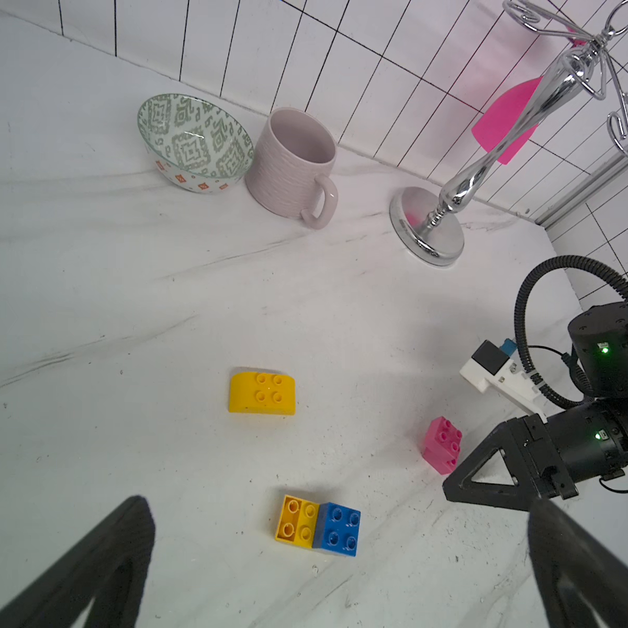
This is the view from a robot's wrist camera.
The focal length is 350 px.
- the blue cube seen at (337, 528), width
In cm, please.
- About 3.7 centimetres
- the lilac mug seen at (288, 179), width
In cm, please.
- About 8.8 centimetres
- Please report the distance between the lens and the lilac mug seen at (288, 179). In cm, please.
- About 41.6 centimetres
